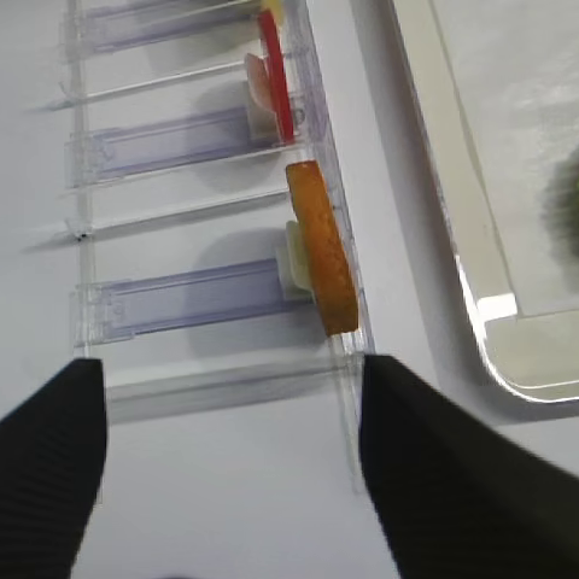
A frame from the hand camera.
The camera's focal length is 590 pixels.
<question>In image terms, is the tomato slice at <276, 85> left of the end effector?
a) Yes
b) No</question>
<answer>b</answer>
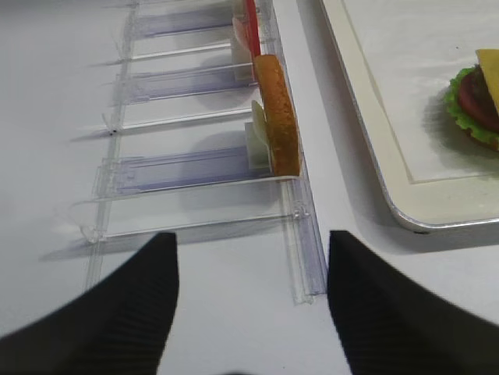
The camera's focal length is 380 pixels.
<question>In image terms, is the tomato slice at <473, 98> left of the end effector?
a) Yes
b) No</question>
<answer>b</answer>
